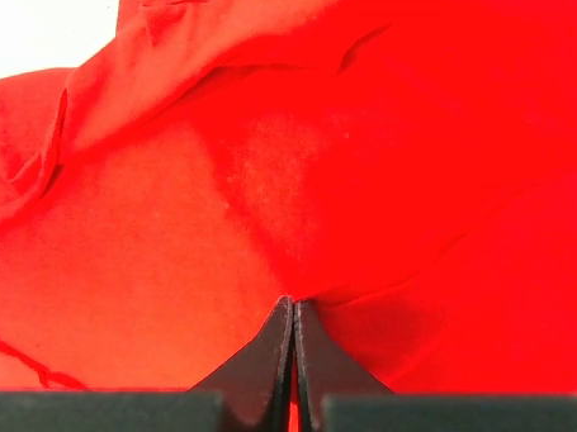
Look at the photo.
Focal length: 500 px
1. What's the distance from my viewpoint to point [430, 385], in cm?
It's roughly 20.8 cm from the lens.
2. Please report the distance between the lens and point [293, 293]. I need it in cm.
Its depth is about 23.3 cm.
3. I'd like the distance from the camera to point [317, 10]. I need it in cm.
17.9 cm, roughly.
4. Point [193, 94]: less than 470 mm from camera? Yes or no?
Yes.
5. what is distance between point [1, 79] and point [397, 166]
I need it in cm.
About 25.5 cm, straight-line.
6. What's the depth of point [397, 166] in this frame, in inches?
Its depth is about 8.1 in.
